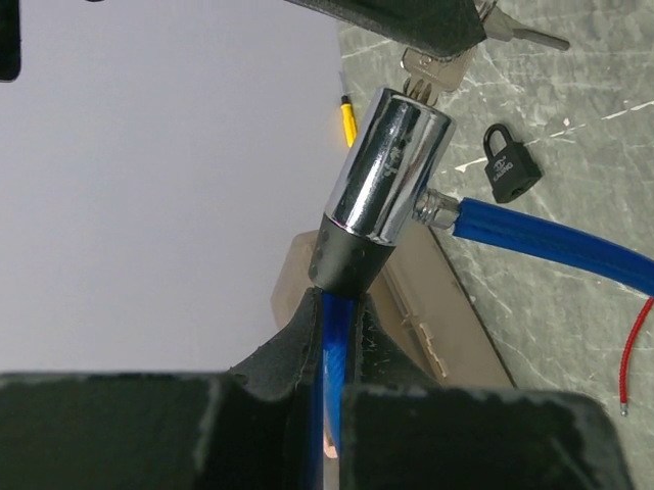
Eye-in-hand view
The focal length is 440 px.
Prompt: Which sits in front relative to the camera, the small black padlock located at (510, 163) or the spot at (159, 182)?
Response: The small black padlock located at (510, 163), by the look of it.

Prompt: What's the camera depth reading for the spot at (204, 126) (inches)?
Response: It's about 29.0 in away.

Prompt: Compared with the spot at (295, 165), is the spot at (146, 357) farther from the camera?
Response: No

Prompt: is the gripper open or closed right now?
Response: It's closed around the blue cable of the lock.

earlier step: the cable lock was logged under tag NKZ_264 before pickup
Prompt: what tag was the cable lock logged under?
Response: tag NKZ_264

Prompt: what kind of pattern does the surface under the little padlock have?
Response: It has a grey, marble-like pattern with pale veins.

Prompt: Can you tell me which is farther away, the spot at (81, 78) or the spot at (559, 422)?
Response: The more distant is the spot at (81, 78).

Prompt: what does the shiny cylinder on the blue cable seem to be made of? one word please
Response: metal

